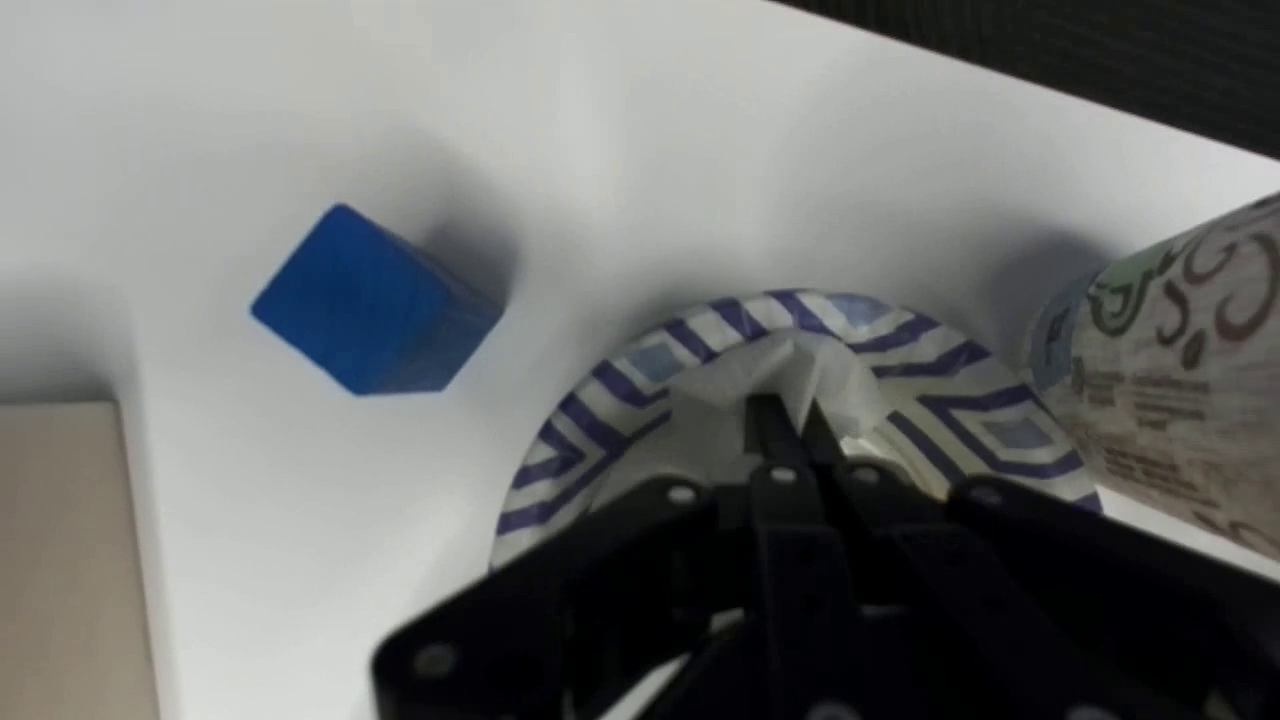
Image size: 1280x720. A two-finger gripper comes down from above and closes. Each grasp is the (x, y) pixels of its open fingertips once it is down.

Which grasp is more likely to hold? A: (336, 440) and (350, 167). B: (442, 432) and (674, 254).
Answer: A

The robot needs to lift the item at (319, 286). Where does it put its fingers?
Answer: [[299, 217], [490, 418]]

